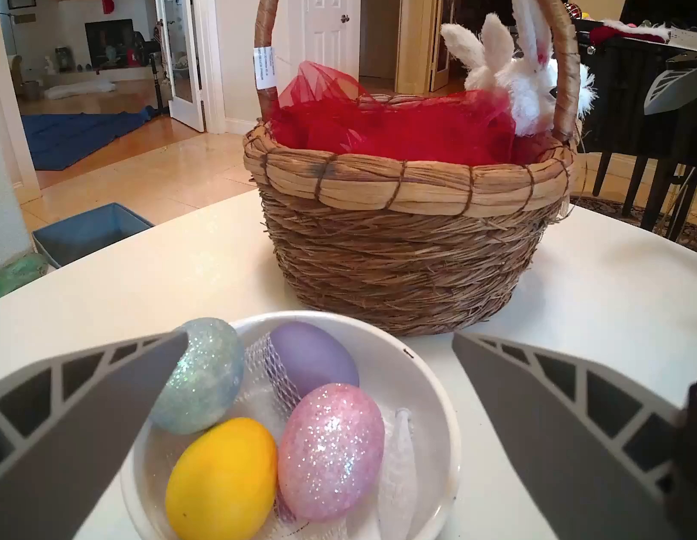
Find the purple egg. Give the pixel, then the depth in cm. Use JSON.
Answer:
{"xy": [314, 362], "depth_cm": 20.3}

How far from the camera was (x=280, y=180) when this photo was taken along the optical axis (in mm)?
240

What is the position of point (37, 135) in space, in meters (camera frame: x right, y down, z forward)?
(-2.787, -1.164, 3.227)

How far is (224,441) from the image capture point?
0.16 metres

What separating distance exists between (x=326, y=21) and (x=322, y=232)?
3419 millimetres

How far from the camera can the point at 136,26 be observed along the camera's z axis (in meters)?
4.02

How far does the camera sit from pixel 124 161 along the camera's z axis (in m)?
2.80

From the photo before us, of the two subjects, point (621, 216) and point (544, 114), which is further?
point (621, 216)

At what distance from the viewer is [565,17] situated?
0.23 metres

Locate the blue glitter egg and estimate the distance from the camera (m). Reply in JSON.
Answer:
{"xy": [202, 383], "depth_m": 0.162}

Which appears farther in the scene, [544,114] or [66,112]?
[66,112]

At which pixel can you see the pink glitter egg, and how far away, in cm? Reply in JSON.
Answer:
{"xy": [331, 450], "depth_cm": 16.1}

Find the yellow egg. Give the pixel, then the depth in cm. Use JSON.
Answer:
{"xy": [219, 485], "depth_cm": 15.0}

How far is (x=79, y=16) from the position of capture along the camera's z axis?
395.0 centimetres

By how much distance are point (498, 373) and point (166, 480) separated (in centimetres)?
14.6

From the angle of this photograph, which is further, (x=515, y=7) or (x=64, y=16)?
(x=64, y=16)

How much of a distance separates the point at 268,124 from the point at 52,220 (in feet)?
7.59

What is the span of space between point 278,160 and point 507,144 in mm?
171

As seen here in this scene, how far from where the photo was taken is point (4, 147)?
6.529 ft

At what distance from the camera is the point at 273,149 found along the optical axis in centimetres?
24.4

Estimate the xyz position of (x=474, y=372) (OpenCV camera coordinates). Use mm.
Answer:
(32, 26, 107)
